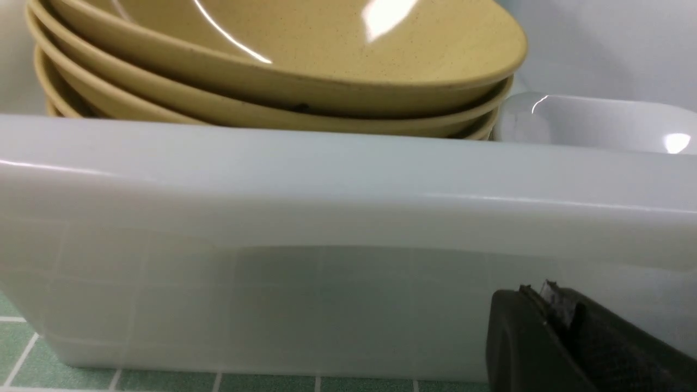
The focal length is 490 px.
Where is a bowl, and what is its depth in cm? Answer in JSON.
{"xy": [383, 59], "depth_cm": 29.3}
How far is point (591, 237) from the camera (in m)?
0.128
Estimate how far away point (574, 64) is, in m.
0.425
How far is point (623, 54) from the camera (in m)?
0.361
